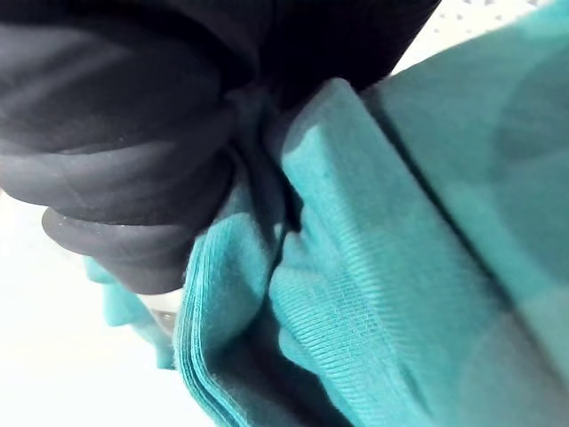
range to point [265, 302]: 7 centimeters.
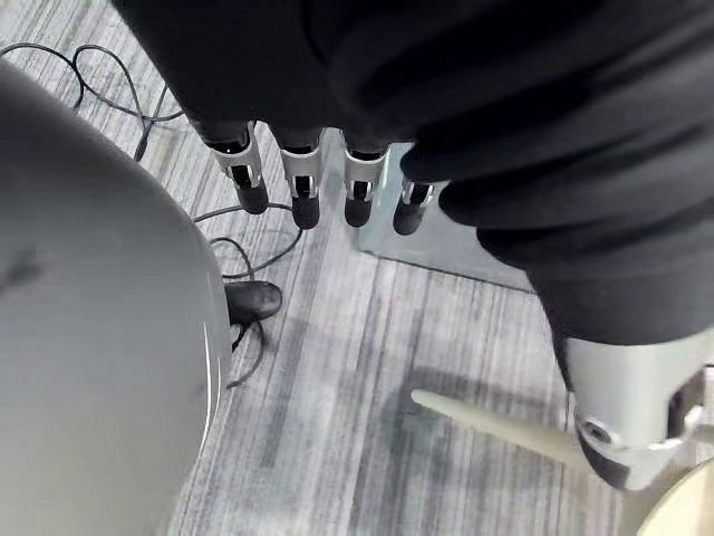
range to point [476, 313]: 64 centimeters.
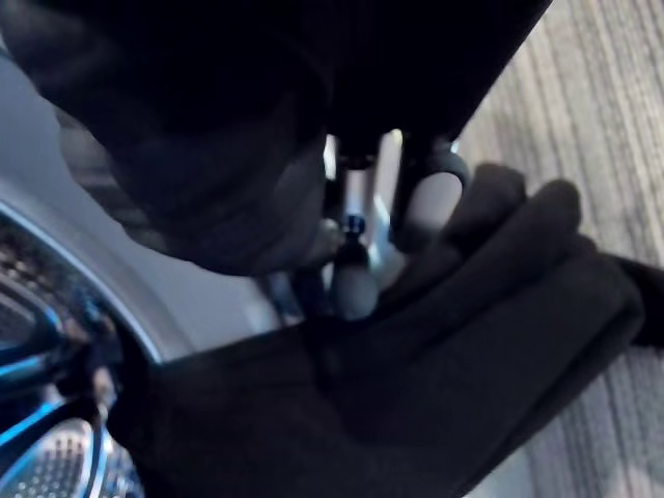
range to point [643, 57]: 25 centimeters.
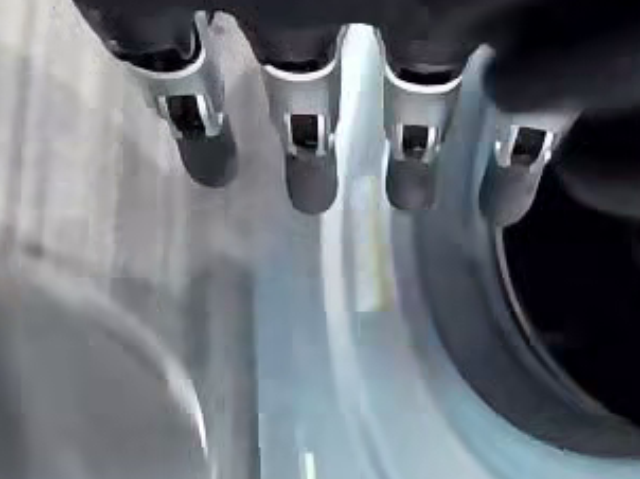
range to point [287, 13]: 9 centimeters.
